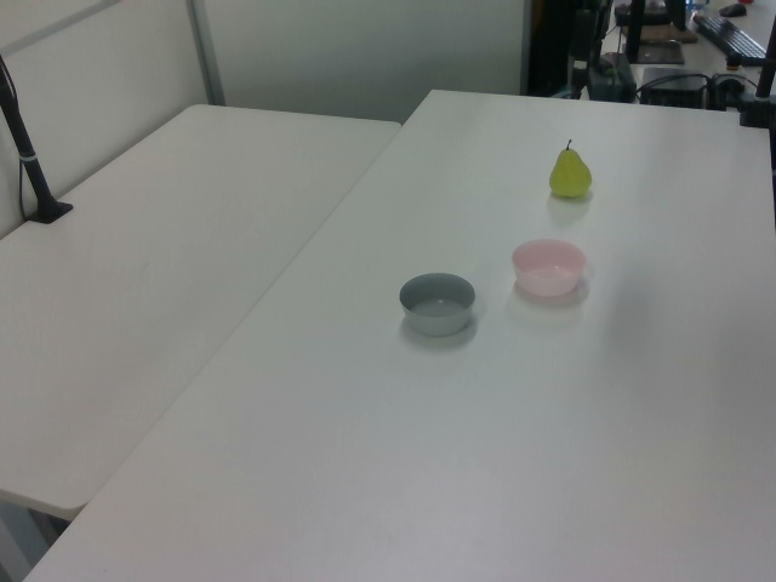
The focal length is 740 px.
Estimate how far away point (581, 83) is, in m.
1.017
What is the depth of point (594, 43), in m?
0.995
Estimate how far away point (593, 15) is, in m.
0.956
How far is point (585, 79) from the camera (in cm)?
101.9
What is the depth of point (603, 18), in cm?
99.4
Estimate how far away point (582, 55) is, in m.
0.979
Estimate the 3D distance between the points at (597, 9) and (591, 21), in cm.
3.3
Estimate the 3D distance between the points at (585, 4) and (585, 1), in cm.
0.3
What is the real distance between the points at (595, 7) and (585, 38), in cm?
4.6
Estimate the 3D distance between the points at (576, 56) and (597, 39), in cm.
4.1
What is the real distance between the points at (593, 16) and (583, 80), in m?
0.092
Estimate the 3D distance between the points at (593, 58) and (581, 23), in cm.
13.7
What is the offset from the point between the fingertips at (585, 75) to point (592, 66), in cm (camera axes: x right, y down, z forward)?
1.9, -2.3, 3.1
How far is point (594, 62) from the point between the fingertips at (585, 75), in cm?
4.4
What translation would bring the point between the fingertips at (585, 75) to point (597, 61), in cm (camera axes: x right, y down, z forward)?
2.4, -2.9, 2.5
